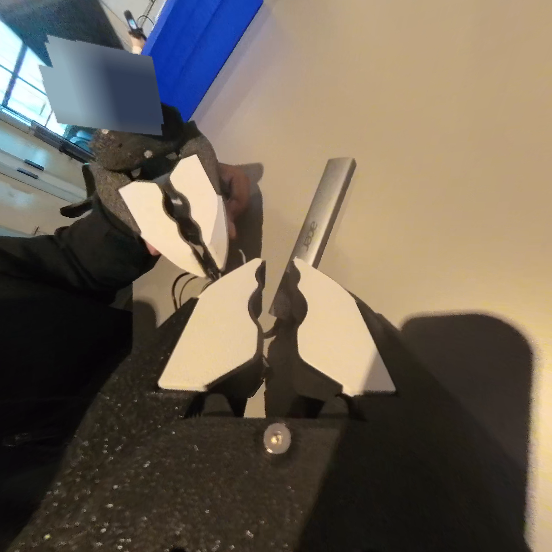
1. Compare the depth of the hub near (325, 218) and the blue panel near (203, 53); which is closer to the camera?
The hub.
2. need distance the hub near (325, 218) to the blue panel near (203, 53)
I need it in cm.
About 47.2 centimeters.
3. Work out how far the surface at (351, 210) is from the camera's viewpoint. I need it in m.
About 0.162 meters.
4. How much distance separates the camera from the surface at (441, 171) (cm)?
About 13.2 centimeters.
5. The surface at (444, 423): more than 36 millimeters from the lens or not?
Yes.
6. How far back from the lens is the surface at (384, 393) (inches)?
About 2.4 inches.
